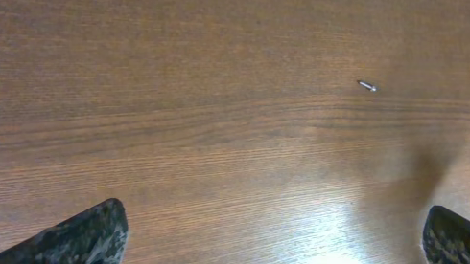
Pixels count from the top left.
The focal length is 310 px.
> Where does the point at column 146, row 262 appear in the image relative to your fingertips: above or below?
below
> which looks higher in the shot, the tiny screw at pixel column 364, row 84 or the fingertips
the tiny screw at pixel column 364, row 84
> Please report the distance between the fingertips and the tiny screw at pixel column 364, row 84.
30.3 centimeters
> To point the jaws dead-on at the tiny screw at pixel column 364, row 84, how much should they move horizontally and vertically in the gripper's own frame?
10.0 centimeters to the right and 6.5 centimeters down
